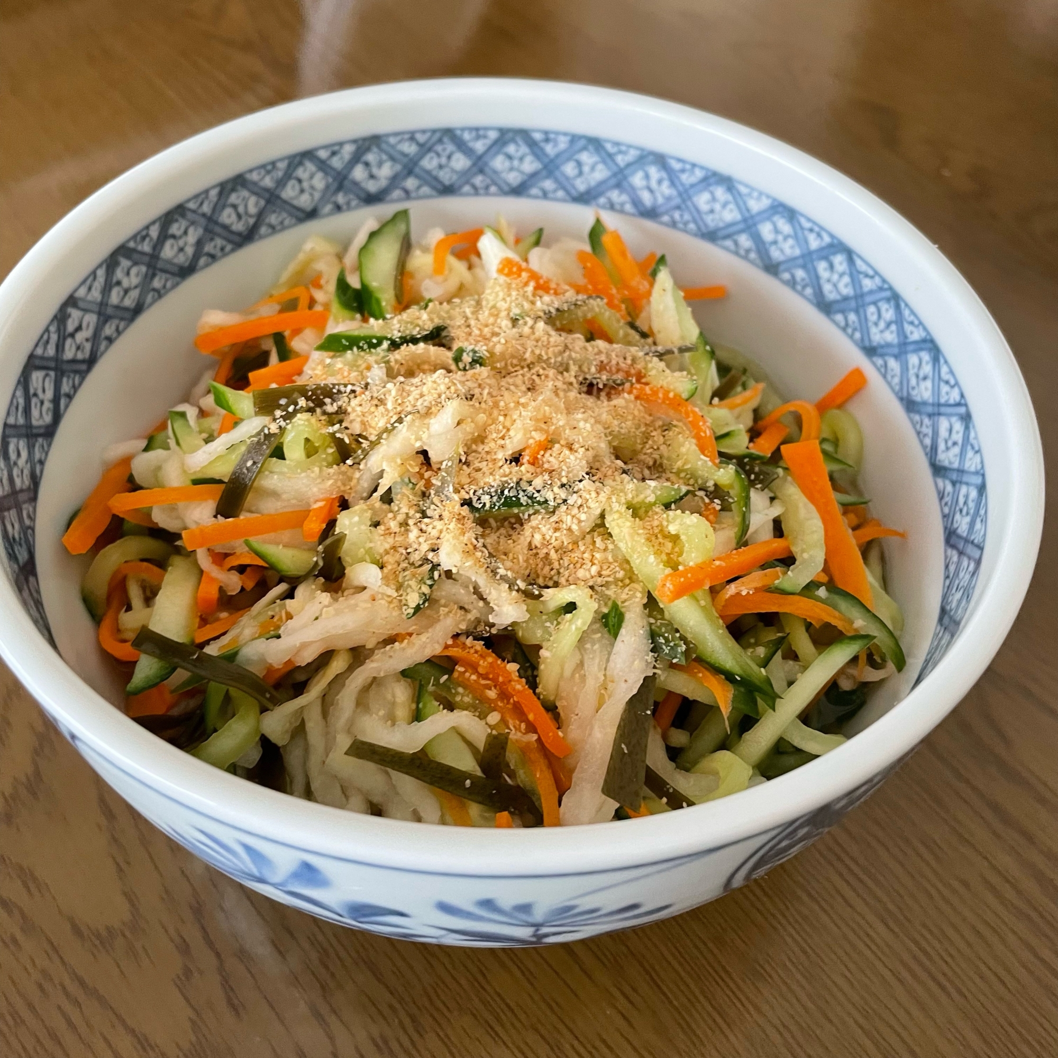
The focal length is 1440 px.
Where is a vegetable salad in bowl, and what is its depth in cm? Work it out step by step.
Location: (489, 539)
Edge pixels: (76, 514), (882, 571)
Span in pixels = √((882 - 76)² + (571 - 514)²) = 808 px
Physical span ≈ 12.9 cm
Distance from the camera = focal length × physical span / span in pixels = 1440 × 12.9 / 808 = 23.0 cm
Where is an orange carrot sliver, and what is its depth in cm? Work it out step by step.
Location: (828, 516)
Edge pixels: (796, 442), (868, 607)
Span in pixels = √((868 - 796)² + (607 - 442)²) = 180 px
Physical span ≈ 3.0 cm
Distance from the camera = focal length × physical span / span in pixels = 1440 × 3.0 / 180 = 24.0 cm
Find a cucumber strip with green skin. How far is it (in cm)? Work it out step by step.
Location: (686, 609)
Edge pixels: (606, 512), (769, 698)
Span in pixels = √((769 - 606)² + (698 - 512)²) = 247 px
Physical span ≈ 3.8 cm
Distance from the camera = focal length × physical span / span in pixels = 1440 × 3.8 / 247 = 22.2 cm
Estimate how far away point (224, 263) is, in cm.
26.7
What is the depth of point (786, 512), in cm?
24.0
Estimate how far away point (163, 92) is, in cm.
34.5
